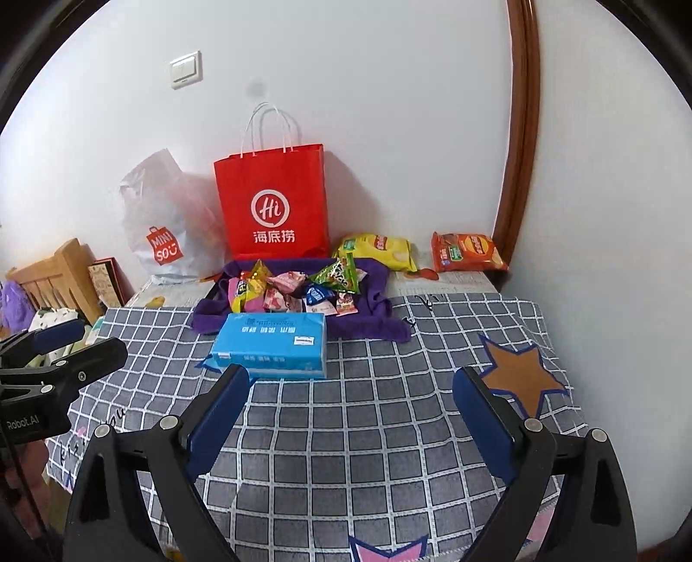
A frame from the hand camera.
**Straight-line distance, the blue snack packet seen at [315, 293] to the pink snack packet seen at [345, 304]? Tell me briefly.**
Approximately 5.6 cm.

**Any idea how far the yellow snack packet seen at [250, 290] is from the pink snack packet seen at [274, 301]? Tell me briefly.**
Estimated: 4.5 cm.

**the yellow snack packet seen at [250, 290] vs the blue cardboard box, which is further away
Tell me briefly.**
The yellow snack packet.

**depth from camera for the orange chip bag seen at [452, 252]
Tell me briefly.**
Around 60.5 cm.

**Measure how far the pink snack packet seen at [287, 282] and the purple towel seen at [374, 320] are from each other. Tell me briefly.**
About 17.1 cm.

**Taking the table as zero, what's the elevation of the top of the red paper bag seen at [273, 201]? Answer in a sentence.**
Its top is 26.0 cm up.

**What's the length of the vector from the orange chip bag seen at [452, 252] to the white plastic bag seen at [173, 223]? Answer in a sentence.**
My estimate is 64.5 cm.

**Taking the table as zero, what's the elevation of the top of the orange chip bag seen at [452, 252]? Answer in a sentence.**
Its top is 5.1 cm up.

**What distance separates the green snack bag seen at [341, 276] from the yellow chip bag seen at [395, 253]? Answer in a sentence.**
It's about 19.5 cm.

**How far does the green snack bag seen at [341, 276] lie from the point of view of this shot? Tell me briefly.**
45.6 cm, roughly.

